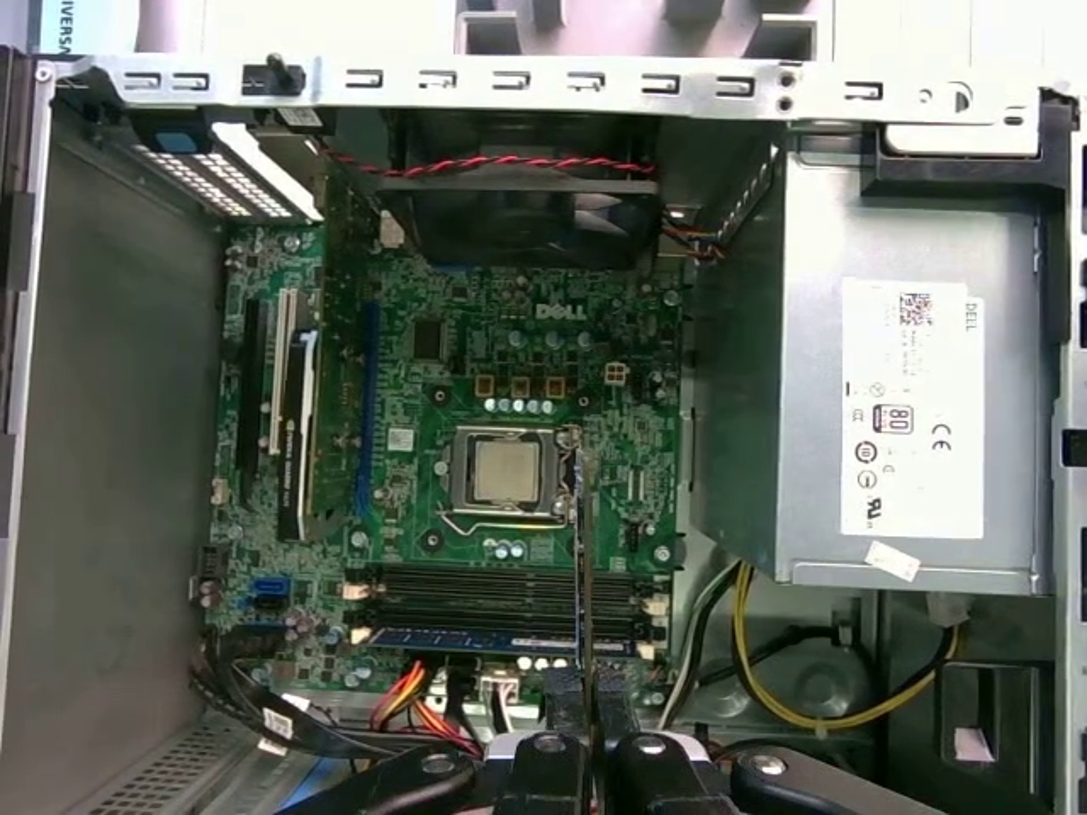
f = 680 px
Q1. Looking at the picture, what's the actual width of the CPU socket? [centimeters]
A1. ~5.6 cm

Q2. The small white sticker near (885, 559) — depth? [centimeters]
A2. ~20.1 cm

